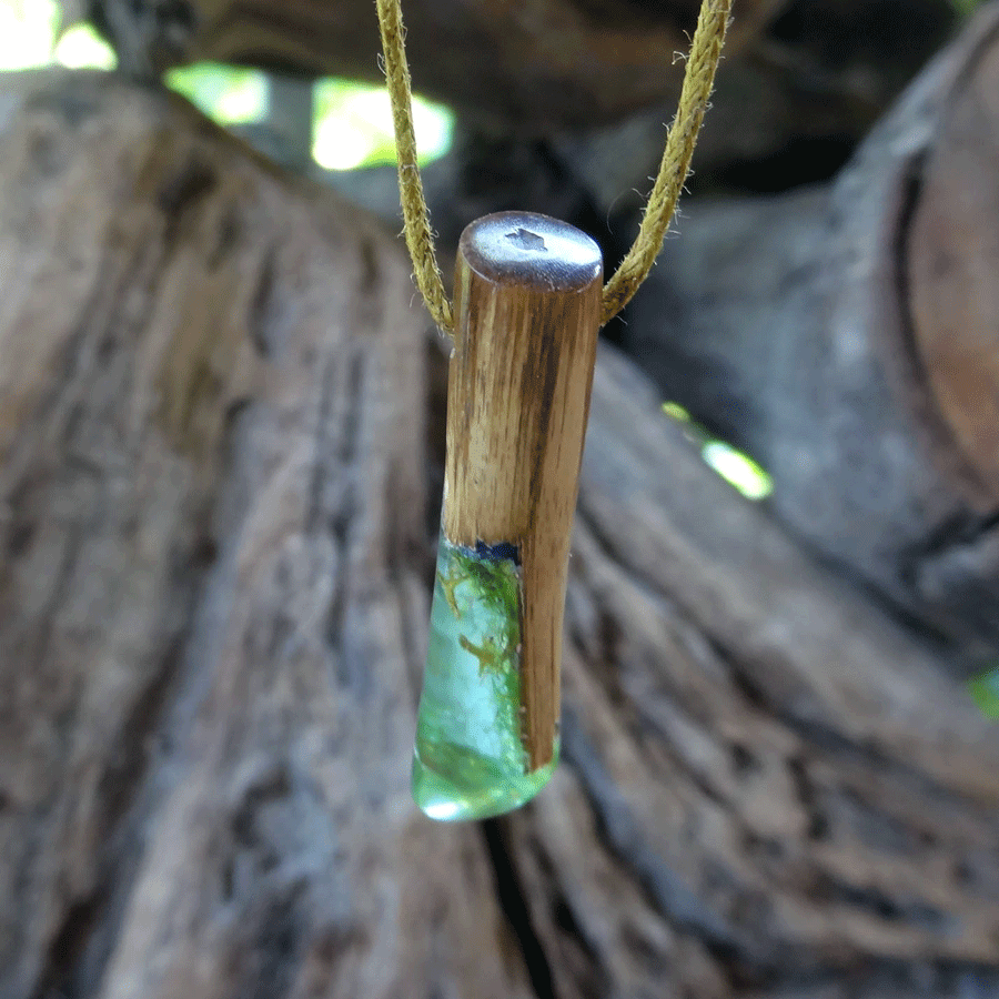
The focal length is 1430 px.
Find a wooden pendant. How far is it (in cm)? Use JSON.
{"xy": [506, 514], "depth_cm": 10.8}
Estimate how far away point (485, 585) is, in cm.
11.2
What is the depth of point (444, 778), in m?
0.118
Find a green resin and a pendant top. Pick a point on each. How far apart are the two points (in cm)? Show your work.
Green resin: pixel (473, 694), depth ≈ 11.5 cm
Pendant top: pixel (531, 252), depth ≈ 10.1 cm
Offset in the image plane ≈ 3.4 cm
Depth offset = 11.5 − 10.1 = 1.4 cm
Straight-line distance = √(offset in the image plane² + depth offset²) = √(3.4² + 1.4²) = 3.7 cm
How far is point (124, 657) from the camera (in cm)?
16.4
